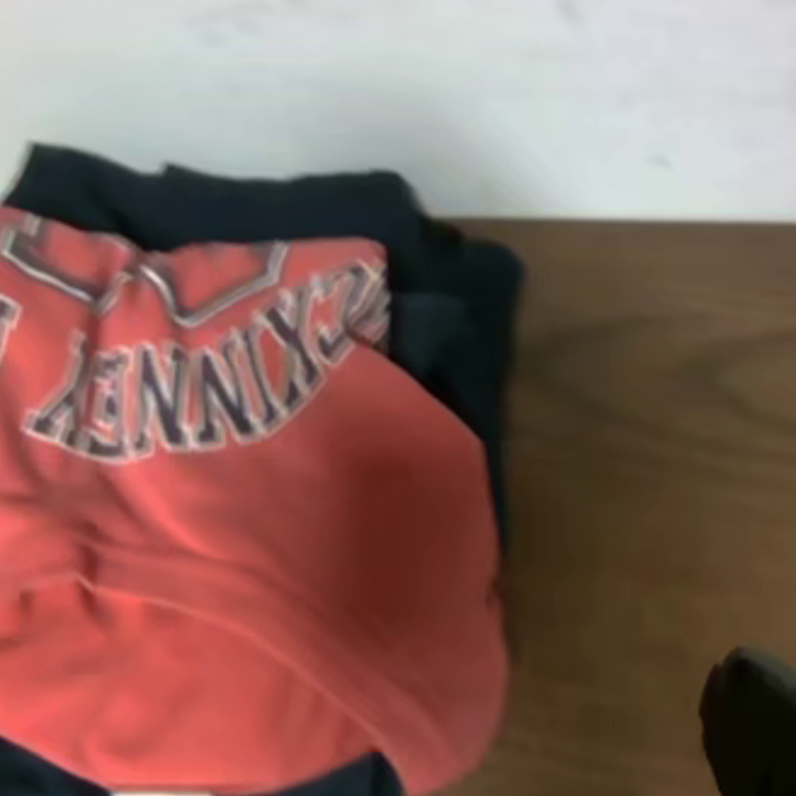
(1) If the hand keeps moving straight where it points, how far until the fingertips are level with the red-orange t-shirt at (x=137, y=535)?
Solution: roughly 16.5 cm
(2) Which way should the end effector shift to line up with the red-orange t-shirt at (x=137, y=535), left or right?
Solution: left
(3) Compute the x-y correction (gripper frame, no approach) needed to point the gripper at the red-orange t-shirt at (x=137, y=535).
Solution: 7.1 cm left, 9.2 cm down
